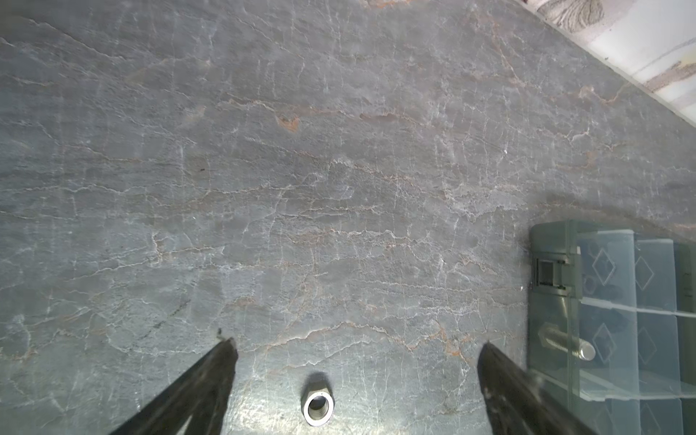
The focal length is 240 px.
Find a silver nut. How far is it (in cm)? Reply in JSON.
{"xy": [317, 401], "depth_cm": 19.9}
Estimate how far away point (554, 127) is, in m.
0.303
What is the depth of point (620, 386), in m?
0.227
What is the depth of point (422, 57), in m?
0.261
